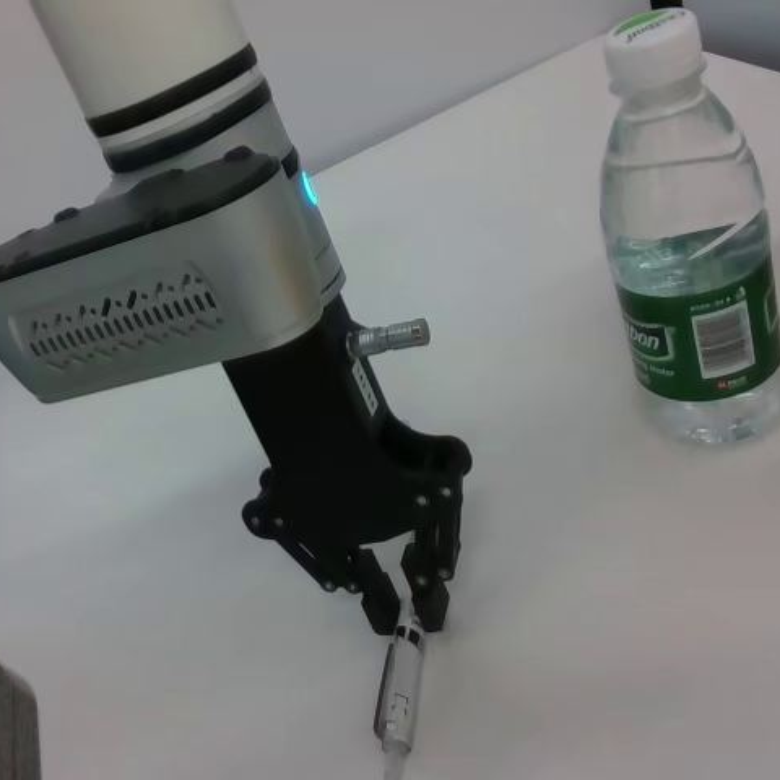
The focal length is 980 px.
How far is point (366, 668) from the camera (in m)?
0.40
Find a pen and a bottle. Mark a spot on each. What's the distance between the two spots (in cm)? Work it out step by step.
Pen: pixel (398, 704), depth: about 36.4 cm
Bottle: pixel (691, 246), depth: about 36.8 cm
Difference in the image plane: about 20.1 cm
Depth difference = 36.8 - 36.4 = 0.4 cm
Total distance = sqrt(difference in the image plane^2 + depth difference^2) = sqrt(20.1^2 + 0.4^2) = 20.1 cm
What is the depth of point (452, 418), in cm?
50.3
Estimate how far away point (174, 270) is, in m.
0.27
